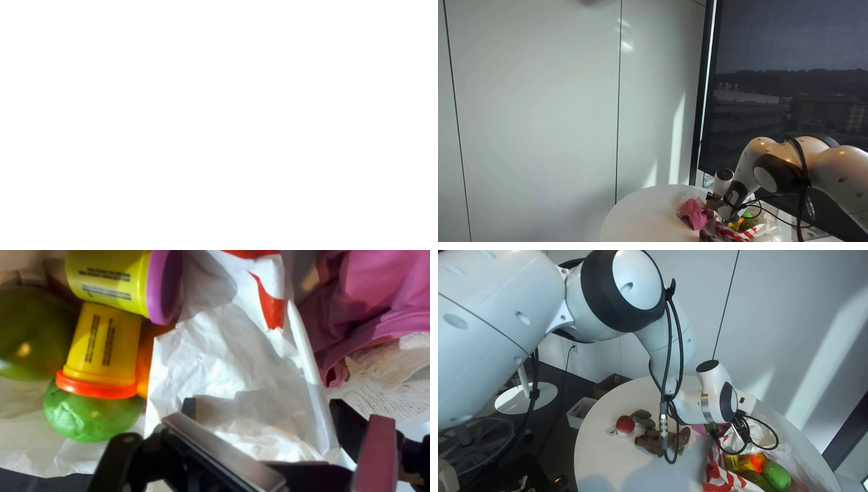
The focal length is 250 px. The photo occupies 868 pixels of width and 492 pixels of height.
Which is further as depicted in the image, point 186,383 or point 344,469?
point 186,383

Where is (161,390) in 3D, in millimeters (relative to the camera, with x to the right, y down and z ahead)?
(-34, 11, 154)

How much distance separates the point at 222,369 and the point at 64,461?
0.781 ft

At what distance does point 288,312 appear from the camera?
13.5cm

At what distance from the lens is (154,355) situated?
0.152 meters

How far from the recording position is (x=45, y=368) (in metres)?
0.161

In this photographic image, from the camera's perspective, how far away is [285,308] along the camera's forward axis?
0.134 m

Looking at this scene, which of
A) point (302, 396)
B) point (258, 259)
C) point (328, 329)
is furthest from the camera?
point (328, 329)

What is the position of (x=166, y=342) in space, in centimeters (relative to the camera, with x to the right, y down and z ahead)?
(-3.0, -1.8, 15.1)

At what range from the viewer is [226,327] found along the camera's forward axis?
150 millimetres

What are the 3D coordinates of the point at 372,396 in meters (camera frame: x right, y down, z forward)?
(0.211, 0.033, 0.334)

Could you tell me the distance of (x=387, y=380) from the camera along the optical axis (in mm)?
206

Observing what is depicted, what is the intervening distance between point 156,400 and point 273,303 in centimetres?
9.1

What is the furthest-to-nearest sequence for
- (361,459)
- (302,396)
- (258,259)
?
(302,396)
(258,259)
(361,459)

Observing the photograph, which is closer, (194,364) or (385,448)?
(385,448)

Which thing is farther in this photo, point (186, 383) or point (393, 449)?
point (186, 383)

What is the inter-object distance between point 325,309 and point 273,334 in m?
0.074

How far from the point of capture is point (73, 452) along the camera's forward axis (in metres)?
0.276

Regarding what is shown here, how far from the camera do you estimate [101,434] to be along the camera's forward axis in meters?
0.201

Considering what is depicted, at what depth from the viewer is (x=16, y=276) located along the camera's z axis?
0.505 ft

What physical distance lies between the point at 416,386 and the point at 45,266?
0.382 meters

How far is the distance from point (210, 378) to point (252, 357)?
0.028 metres

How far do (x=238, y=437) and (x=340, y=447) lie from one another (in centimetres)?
5.7
